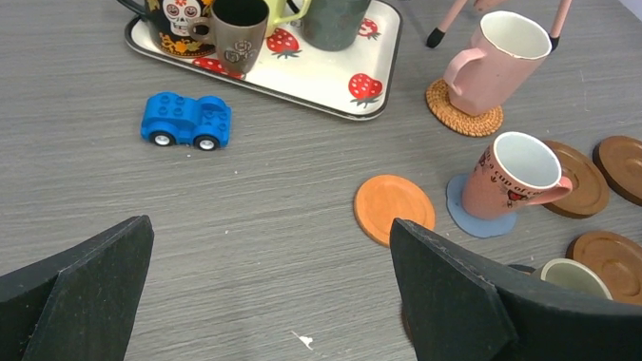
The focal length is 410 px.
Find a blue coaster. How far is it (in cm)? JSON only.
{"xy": [483, 228], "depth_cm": 45.2}
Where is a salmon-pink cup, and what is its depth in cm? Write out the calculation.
Pixel: (516, 179)
Endpoints: (499, 135), (520, 206)
Span in the image = √((520 − 499)² + (206 − 135)²) = 74 px
Physical span ≈ 7.3 cm
Depth = focal length × physical span ÷ span in the image = 410 × 7.3 ÷ 74 = 40.4 cm
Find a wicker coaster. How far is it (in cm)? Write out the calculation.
Pixel: (477, 126)
Endpoints: (425, 94), (498, 128)
Span in the image = √((498 − 425)² + (128 − 94)²) = 81 px
Physical span ≈ 10.5 cm
Depth = focal length × physical span ÷ span in the image = 410 × 10.5 ÷ 81 = 53.1 cm
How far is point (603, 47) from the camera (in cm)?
69.4
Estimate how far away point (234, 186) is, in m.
0.442
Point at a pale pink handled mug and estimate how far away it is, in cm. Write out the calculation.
Pixel: (489, 69)
Endpoints: (469, 45), (521, 84)
Span in the image = √((521 − 469)² + (84 − 45)²) = 65 px
Physical span ≈ 7.7 cm
Depth = focal length × physical span ÷ span in the image = 410 × 7.7 ÷ 65 = 48.6 cm
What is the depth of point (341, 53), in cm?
58.3
